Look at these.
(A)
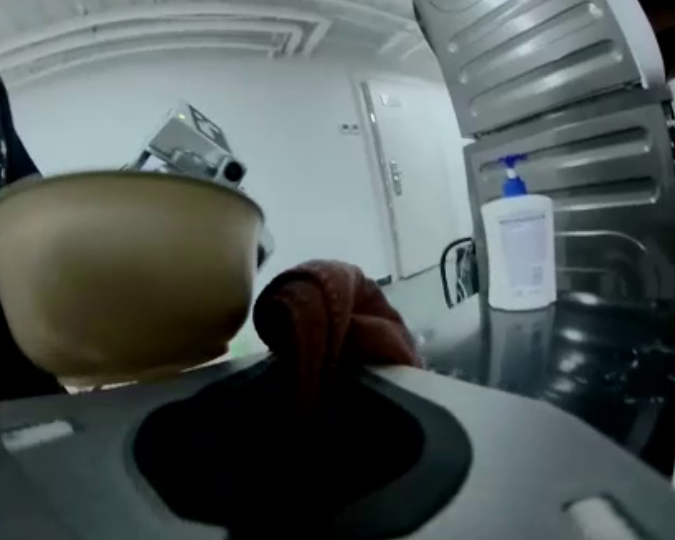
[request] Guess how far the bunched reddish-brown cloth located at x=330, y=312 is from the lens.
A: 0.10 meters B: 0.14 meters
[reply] A
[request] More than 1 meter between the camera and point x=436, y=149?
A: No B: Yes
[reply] B
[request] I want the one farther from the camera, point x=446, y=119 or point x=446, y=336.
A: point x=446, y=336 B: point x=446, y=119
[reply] B
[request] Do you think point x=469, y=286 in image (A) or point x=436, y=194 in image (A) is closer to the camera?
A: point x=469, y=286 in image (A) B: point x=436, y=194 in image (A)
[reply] A
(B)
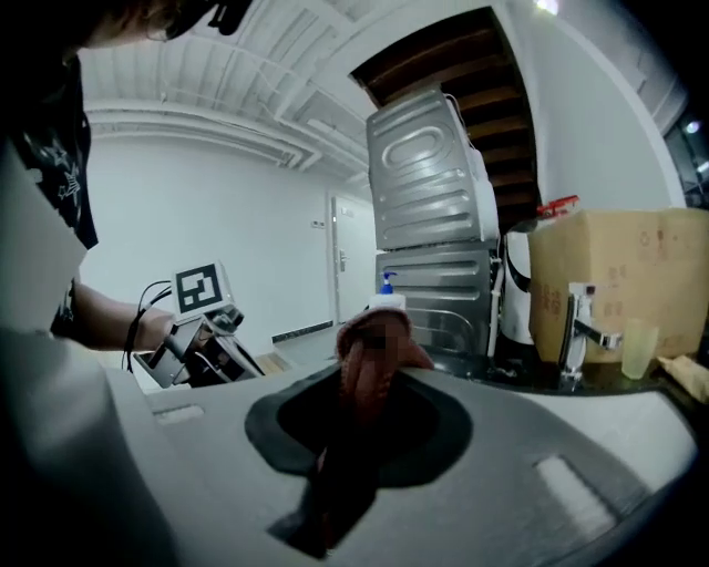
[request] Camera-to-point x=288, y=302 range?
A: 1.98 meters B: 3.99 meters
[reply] A
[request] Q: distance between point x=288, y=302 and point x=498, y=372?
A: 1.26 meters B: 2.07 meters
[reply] B
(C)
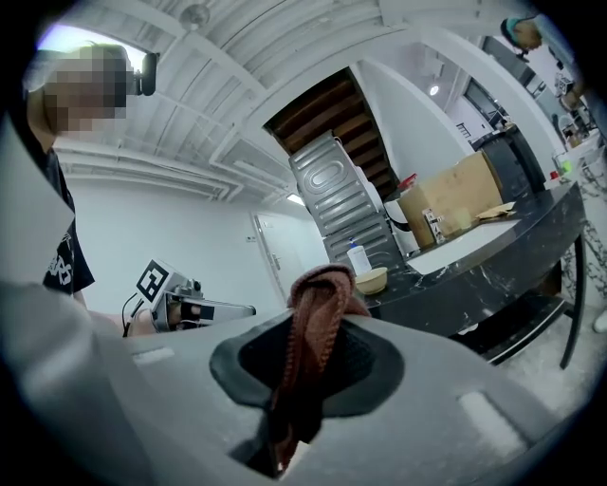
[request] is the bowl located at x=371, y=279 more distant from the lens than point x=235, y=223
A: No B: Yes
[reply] A
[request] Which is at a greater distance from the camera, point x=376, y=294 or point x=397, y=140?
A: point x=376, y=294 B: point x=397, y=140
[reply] B
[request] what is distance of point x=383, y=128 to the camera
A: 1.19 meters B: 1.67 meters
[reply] B
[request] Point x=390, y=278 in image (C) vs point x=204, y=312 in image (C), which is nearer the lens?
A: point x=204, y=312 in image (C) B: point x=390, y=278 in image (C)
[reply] A
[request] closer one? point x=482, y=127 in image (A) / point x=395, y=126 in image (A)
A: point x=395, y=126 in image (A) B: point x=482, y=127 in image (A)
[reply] B
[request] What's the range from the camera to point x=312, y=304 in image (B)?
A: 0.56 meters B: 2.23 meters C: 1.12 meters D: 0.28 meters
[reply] B
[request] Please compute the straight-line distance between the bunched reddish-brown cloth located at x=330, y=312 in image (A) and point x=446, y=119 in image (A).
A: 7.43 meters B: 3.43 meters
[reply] B
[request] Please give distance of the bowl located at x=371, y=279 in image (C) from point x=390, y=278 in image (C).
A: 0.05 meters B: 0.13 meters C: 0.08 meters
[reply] B
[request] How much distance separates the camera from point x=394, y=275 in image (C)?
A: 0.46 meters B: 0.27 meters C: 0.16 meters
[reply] A
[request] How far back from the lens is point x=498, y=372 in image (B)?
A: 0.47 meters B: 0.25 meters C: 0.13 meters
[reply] B
